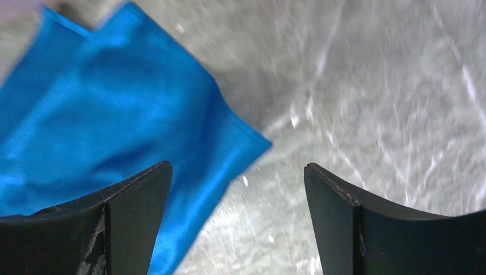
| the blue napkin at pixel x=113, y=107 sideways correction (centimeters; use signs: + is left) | 12 |
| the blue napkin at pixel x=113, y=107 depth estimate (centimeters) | 24 |
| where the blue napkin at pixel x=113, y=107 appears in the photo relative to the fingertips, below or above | above |
